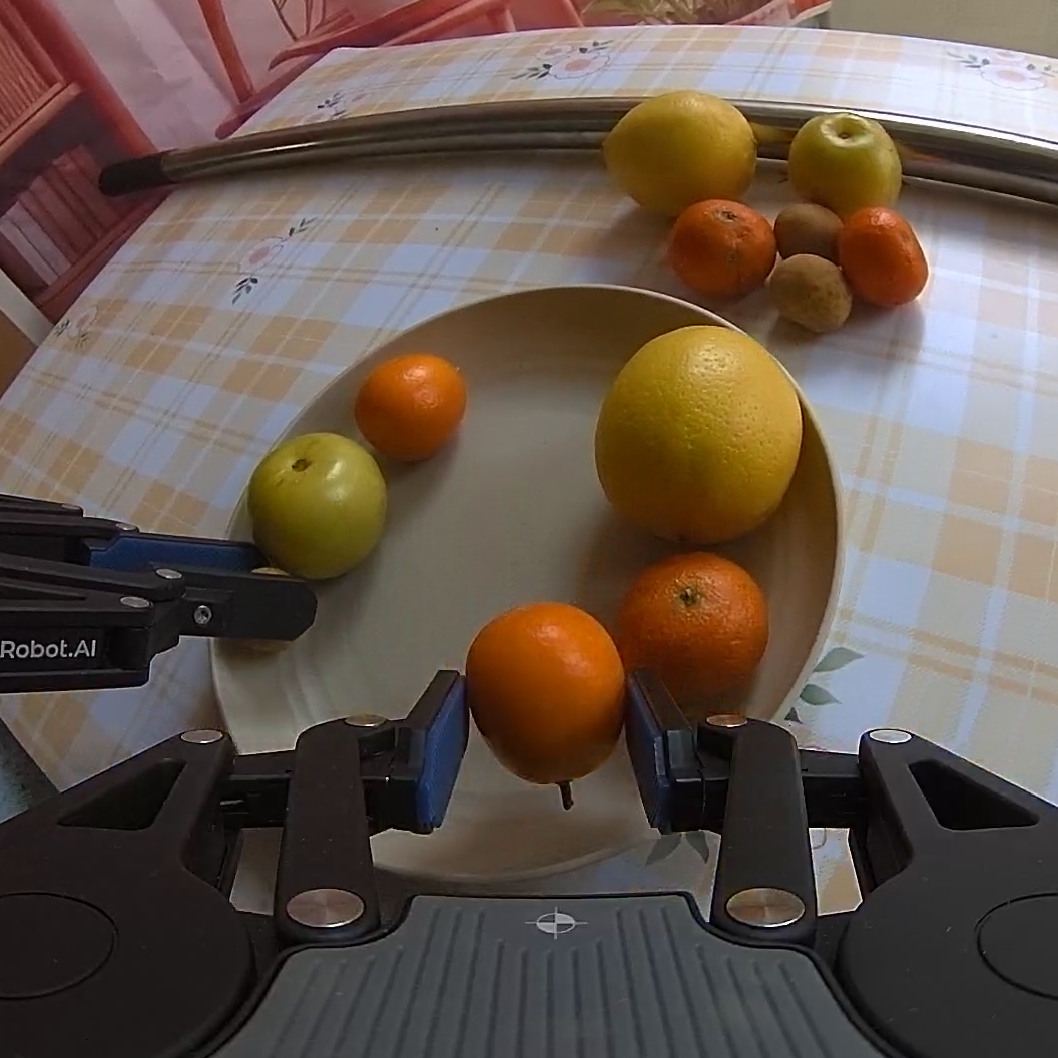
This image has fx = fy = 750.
Listing the small brown fruit at (x=807, y=285) and the green apple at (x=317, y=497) by position from left to right, someone accidentally reversed the order. Which ended up first, the small brown fruit at (x=807, y=285) or the green apple?
the small brown fruit
If you rotated the image a full 360 degrees, which side of the small brown fruit at (x=807, y=285) would the green apple be on, right or left?
left
A slot cut to match the width of the lemon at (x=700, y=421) is used for the small brown fruit at (x=807, y=285). Is the slot too narrow or too wide for it?
too wide
If a camera held a short fixed distance away must tile images to capture a whole object, which of the small brown fruit at (x=807, y=285) or the lemon would need more tiles?
the lemon
